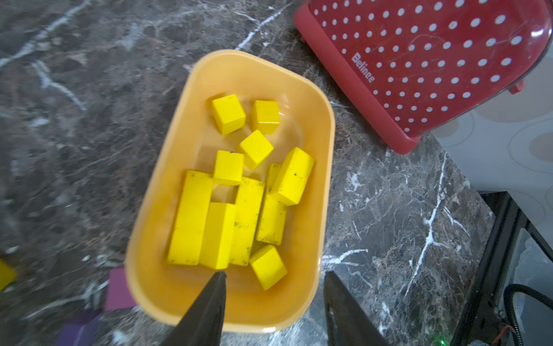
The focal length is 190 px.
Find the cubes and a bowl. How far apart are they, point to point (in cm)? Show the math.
Cubes: at (228, 114), depth ≈ 22.8 cm
Bowl: at (330, 125), depth ≈ 22.7 cm
Difference across the image ≈ 12.0 cm
Depth difference = 22.8 - 22.7 = 0.1 cm
Total distance = √(difference across the image² + depth difference²) = √(12.0² + 0.1²) = 12.0 cm
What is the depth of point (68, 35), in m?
0.226
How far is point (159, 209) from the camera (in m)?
0.180
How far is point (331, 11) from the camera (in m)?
0.269
